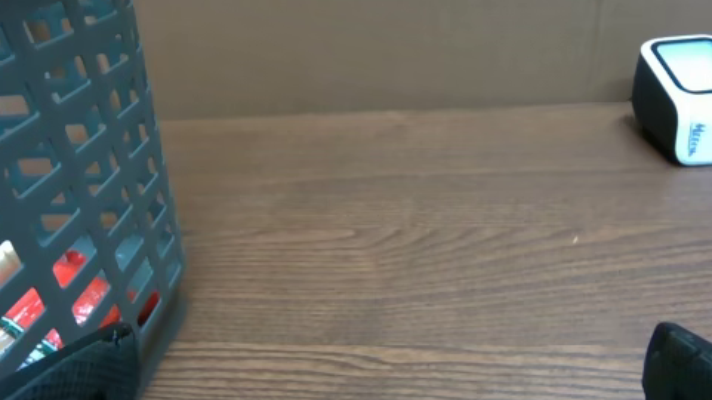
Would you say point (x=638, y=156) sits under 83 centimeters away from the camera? yes
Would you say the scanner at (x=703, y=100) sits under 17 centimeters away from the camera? no
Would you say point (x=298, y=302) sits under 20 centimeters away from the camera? no
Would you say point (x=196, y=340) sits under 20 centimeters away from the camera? no
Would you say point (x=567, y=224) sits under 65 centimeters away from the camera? yes
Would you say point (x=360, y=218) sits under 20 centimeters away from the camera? no
